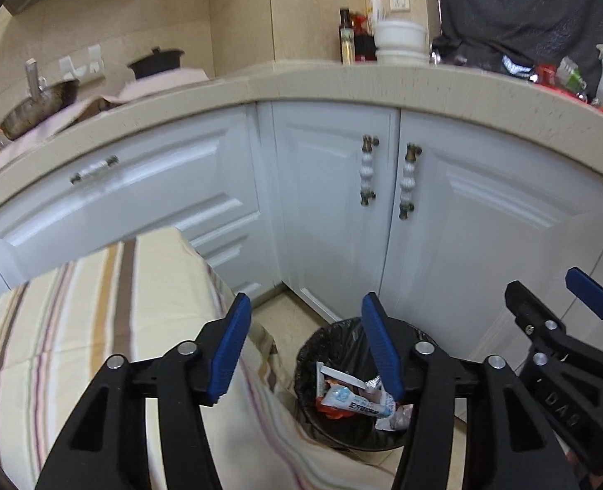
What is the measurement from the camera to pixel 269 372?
1.227 feet

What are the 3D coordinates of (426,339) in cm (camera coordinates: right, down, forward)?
(24.1, 18.5, 43.0)

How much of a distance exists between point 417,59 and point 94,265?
935 mm

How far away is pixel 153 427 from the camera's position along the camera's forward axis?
13.7 cm

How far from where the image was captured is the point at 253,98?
541 millimetres

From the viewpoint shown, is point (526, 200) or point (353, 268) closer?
point (526, 200)

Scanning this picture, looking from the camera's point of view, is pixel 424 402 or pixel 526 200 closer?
pixel 424 402

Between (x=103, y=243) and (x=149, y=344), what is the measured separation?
423 millimetres

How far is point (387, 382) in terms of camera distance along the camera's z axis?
73 mm

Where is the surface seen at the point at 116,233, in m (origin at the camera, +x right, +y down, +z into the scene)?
(-0.432, -0.022, 0.484)

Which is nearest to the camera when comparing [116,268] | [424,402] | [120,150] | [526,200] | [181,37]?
[424,402]

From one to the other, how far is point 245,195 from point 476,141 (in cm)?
58.2

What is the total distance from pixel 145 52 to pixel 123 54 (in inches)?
3.82

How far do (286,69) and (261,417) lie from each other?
802 mm

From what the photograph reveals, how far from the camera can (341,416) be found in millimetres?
378

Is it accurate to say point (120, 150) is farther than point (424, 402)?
Yes

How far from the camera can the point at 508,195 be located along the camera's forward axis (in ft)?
0.783

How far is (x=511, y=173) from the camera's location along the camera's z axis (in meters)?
0.222

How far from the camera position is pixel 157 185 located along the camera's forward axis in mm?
512

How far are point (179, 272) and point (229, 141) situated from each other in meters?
0.412

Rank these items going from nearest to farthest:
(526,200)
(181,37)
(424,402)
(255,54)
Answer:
(424,402), (526,200), (255,54), (181,37)

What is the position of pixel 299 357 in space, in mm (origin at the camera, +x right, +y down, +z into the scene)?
(-4, 197, 419)

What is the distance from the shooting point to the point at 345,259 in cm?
57.2
